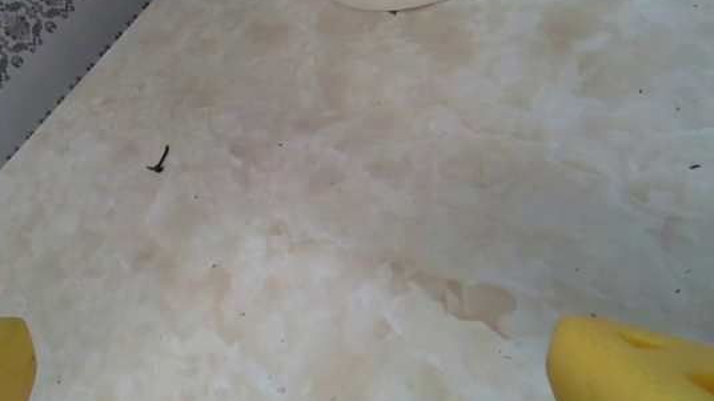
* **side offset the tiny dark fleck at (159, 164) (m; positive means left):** 0.12
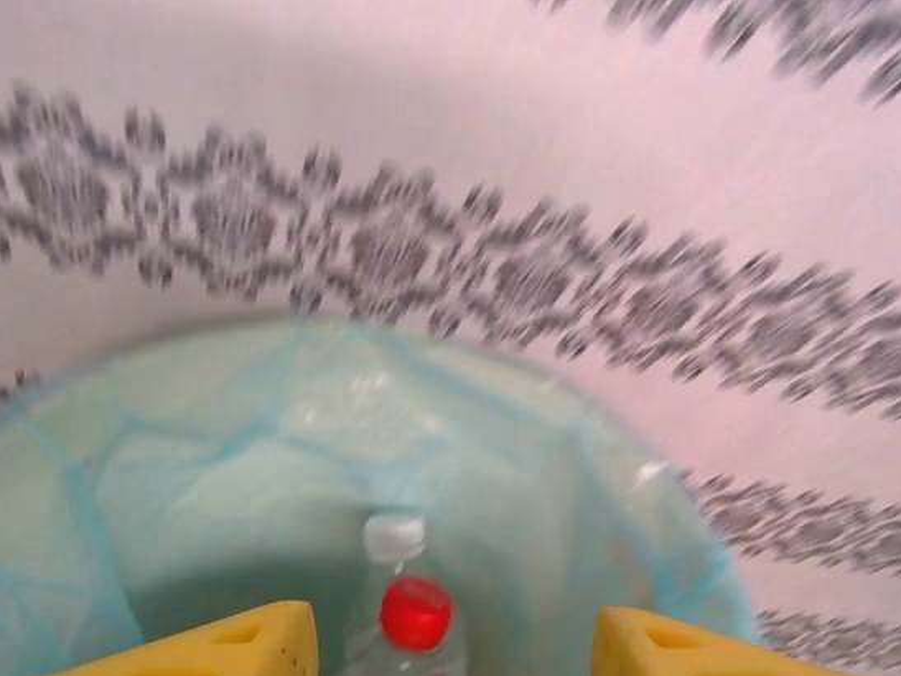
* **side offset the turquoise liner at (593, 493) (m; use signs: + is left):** -0.06
